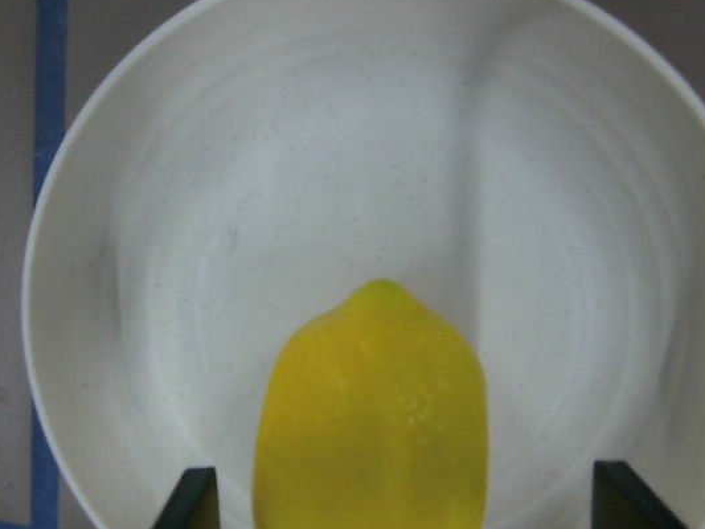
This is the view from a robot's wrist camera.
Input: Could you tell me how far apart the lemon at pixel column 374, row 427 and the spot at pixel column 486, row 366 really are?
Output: 2.4 in.
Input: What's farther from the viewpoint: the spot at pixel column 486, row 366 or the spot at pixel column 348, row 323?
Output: The spot at pixel column 486, row 366.
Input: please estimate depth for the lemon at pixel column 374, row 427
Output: 5.3 in.
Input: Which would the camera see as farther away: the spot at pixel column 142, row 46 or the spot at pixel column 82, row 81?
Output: The spot at pixel column 82, row 81.
